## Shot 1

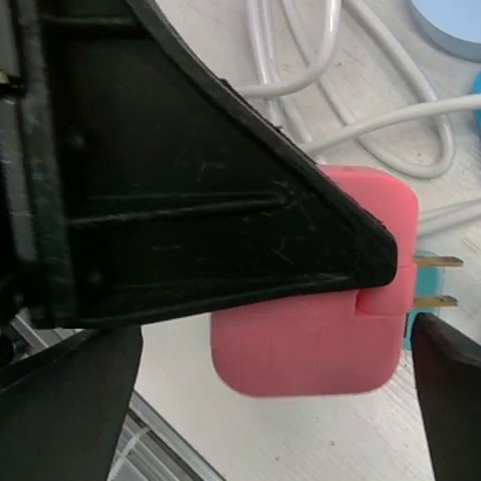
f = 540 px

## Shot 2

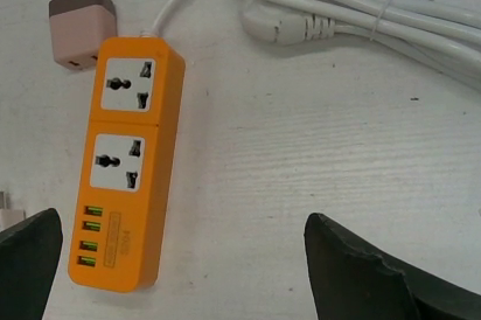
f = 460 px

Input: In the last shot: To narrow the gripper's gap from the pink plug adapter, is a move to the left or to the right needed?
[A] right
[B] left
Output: B
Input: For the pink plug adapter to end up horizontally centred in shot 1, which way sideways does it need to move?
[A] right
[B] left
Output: B
